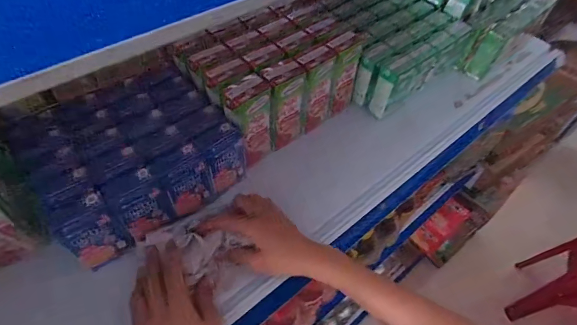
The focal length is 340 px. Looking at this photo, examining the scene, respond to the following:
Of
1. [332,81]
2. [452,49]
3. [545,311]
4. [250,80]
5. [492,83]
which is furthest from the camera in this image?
[545,311]

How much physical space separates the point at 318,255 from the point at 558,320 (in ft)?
4.505

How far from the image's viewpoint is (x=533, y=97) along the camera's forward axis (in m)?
0.943

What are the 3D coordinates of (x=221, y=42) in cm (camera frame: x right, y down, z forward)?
(-9.1, -16.1, 45.8)

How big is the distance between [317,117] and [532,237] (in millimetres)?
1036

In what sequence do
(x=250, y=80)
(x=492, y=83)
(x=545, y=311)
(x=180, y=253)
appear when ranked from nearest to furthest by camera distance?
(x=180, y=253)
(x=250, y=80)
(x=492, y=83)
(x=545, y=311)

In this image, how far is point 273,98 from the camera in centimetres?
41.0

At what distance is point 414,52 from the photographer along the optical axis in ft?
1.603

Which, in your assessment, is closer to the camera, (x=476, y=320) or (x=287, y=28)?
(x=287, y=28)

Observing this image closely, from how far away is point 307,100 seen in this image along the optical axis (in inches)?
17.94

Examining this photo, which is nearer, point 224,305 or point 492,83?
point 224,305

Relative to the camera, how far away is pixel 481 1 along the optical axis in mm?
564

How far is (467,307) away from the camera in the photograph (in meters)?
1.372

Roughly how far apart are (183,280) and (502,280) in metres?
1.386

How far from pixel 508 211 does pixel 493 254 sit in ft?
0.843

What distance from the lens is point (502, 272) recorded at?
1.288 metres

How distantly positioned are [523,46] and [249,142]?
575mm

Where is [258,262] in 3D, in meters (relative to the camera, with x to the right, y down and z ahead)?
(-0.033, 0.109, 0.373)

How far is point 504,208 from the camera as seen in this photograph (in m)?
1.094

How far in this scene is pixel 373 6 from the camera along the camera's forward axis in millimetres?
588

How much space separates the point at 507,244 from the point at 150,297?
4.194 ft

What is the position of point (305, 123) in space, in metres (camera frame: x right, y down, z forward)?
(0.024, -0.056, 0.489)

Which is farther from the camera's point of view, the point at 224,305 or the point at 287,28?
the point at 287,28
